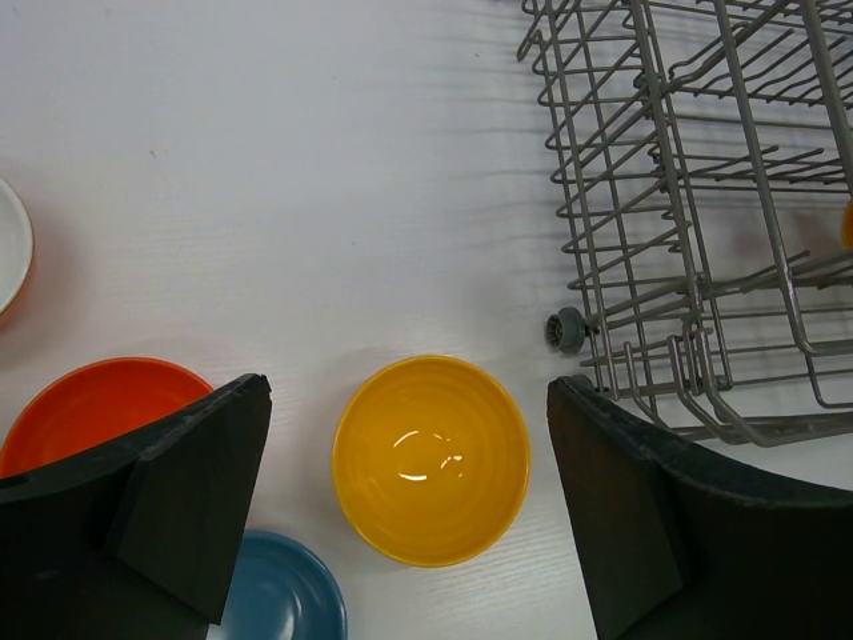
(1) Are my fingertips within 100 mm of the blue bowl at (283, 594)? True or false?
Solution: false
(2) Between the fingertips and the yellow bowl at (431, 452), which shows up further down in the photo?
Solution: In the photo, the yellow bowl at (431, 452) appears further down.
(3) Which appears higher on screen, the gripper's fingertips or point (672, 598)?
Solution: The gripper's fingertips are higher in the photo.
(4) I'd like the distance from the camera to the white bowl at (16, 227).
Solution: The white bowl at (16, 227) sits about 293 mm away.
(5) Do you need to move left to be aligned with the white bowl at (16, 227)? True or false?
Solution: true
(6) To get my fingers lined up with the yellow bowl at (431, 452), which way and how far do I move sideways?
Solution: Around 7 mm right.
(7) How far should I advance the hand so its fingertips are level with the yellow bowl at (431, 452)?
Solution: That'd be 71 mm.
